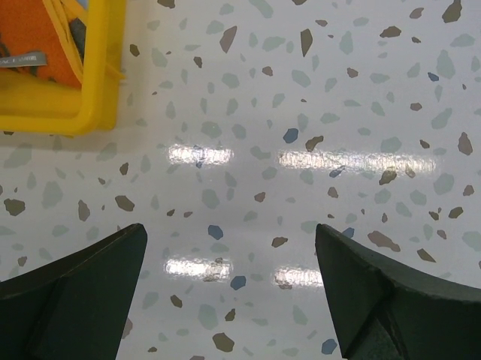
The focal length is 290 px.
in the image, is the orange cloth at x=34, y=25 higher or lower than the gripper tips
higher

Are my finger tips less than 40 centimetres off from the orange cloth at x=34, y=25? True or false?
true

